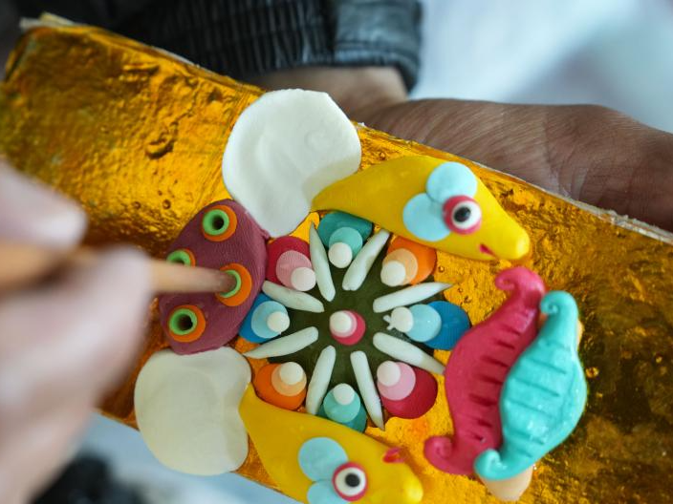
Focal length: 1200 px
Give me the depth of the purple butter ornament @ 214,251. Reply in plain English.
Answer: The depth of the purple butter ornament @ 214,251 is 24.9 cm.
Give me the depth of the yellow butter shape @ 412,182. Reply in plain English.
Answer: The depth of the yellow butter shape @ 412,182 is 24.1 cm.
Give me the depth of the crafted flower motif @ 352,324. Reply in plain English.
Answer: The depth of the crafted flower motif @ 352,324 is 24.2 cm.
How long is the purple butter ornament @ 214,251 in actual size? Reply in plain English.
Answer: At full length, the purple butter ornament @ 214,251 measures close to 3.3 cm.
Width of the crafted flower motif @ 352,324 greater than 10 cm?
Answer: No
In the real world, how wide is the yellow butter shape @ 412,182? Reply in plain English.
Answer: A grasp on the yellow butter shape @ 412,182 requires a jaw opening of about 1.7 cm.
